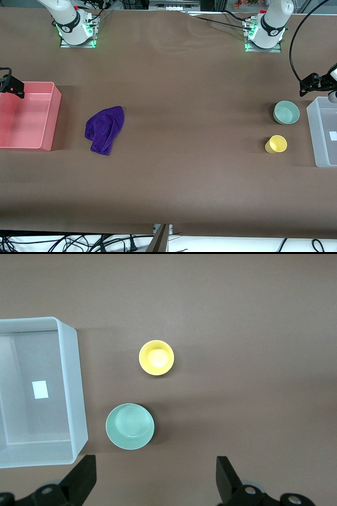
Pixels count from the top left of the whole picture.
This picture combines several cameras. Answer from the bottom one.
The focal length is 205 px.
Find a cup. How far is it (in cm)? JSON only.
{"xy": [156, 357], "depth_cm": 51.9}
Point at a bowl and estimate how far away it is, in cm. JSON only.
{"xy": [129, 426], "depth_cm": 55.1}
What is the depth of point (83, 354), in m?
0.520
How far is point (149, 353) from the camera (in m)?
0.512
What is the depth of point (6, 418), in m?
0.539
